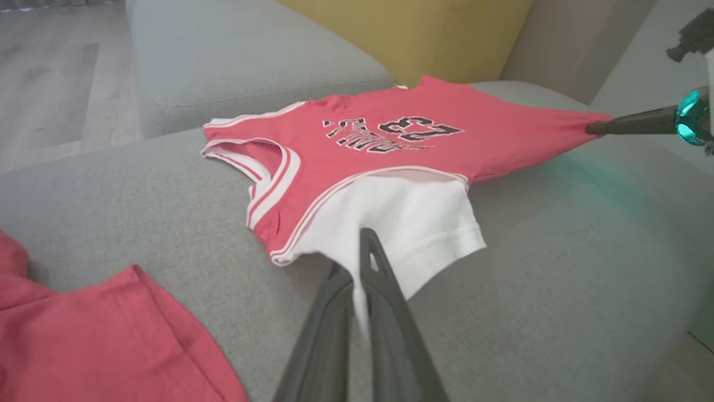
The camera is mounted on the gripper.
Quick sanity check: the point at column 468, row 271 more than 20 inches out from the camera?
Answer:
no
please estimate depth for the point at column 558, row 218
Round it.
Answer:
about 0.28 meters
